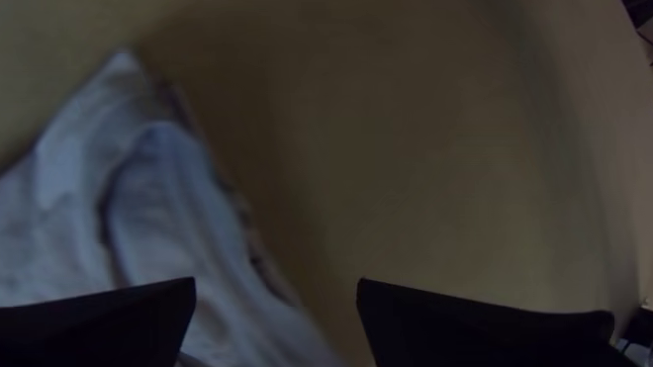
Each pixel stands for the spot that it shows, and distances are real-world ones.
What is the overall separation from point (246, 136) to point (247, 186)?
0.092 feet

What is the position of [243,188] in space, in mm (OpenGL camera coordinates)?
(-45, -3, -183)

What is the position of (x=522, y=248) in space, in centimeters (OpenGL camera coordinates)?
(15.1, -4.7, -22.7)

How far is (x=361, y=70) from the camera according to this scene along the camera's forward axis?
0.659 ft

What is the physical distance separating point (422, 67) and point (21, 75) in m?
0.27

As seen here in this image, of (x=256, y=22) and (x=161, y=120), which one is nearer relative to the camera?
(x=161, y=120)

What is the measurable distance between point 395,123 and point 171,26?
0.15 meters

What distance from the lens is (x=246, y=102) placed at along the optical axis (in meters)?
0.18

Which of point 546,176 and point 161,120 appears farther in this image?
point 546,176

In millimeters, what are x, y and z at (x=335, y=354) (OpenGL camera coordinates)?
(8, -105, -192)

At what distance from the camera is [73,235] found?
6.00 inches

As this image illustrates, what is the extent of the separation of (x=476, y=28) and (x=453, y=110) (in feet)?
0.25

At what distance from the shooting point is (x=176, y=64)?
0.579 ft

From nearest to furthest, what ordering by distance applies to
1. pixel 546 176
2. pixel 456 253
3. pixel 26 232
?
pixel 26 232, pixel 456 253, pixel 546 176

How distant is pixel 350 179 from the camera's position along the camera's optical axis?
0.20m

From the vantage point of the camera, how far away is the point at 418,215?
20.6cm

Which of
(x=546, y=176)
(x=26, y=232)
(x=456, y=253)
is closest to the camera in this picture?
(x=26, y=232)

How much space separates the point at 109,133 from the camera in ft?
0.52

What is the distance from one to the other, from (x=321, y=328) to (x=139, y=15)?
0.22 metres

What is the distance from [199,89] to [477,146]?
0.18m

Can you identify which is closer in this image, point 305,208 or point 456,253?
point 305,208

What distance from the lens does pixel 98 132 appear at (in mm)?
155

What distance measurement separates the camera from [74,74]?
0.528ft
